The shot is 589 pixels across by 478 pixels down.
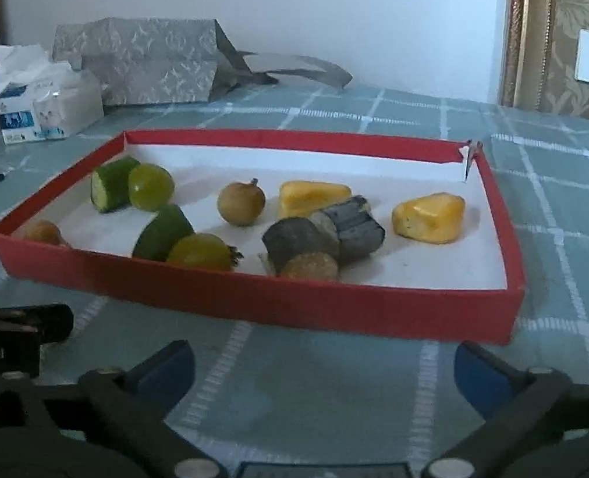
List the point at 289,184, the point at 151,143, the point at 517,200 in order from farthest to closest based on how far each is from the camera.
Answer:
the point at 151,143 → the point at 517,200 → the point at 289,184

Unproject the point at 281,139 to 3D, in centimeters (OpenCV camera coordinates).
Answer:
(-1.1, -8.3, 35.7)

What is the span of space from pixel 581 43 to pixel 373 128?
437mm

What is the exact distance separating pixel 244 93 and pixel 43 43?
29.46 inches

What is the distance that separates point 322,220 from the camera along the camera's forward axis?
0.232 meters

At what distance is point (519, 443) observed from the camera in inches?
2.35

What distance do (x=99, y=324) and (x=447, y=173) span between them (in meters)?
0.276

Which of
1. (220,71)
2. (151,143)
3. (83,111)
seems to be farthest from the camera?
(220,71)

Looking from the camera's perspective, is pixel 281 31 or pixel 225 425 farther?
pixel 281 31

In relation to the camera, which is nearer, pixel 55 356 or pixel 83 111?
pixel 55 356

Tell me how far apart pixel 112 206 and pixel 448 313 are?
0.812ft

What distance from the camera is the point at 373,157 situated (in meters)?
0.343

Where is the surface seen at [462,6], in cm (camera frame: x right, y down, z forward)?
(29.7, -42.2, 66.0)

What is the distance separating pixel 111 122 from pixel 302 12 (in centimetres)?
43.4

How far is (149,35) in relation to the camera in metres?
0.541

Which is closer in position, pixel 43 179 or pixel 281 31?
pixel 43 179

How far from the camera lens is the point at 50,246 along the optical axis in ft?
0.712

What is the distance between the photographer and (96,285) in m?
0.226

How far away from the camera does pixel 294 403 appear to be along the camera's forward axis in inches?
6.77

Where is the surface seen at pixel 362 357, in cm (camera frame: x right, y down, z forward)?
(3.1, 5.4, 19.3)

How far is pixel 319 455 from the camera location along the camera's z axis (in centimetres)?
14.9

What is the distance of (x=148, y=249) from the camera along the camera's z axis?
0.232 m

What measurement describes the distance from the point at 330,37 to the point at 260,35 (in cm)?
14.3
